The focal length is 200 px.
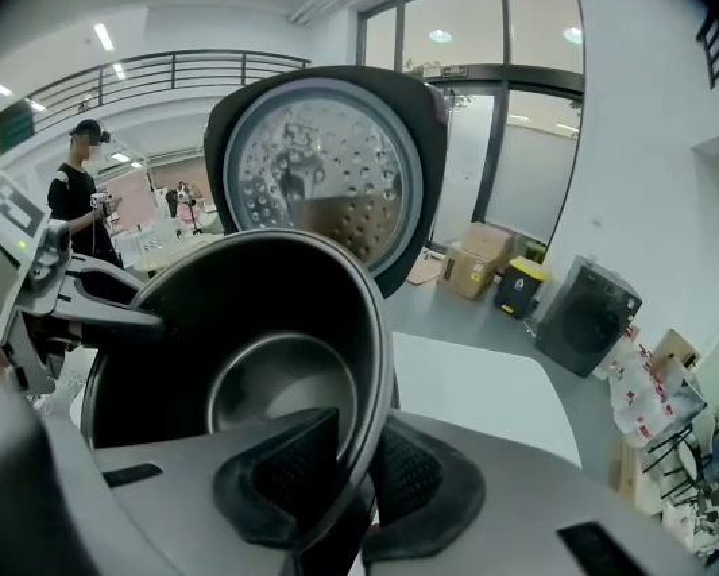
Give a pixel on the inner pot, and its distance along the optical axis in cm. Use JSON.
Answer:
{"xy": [250, 328], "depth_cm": 17.3}

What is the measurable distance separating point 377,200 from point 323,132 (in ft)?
0.279

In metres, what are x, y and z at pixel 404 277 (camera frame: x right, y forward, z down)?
(0.050, 0.227, -0.012)

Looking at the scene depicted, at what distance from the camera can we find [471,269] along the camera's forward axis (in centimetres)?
194.1

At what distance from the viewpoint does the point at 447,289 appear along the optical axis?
7.268 feet

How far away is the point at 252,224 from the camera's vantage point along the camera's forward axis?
24.5 cm

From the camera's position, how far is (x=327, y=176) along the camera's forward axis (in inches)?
7.75

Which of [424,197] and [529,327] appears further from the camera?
[529,327]

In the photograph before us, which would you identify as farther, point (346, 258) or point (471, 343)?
point (471, 343)

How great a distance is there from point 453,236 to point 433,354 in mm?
2774

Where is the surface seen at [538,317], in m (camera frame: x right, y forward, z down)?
(1.961, 1.799, 0.285)

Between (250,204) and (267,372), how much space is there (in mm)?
201

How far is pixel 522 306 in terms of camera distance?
1.733 metres

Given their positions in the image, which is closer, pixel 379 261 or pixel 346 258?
pixel 346 258

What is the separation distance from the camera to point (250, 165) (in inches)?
7.87

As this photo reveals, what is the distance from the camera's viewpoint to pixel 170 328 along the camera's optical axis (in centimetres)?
13.8

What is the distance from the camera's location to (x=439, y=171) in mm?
157

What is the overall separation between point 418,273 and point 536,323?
1457 mm
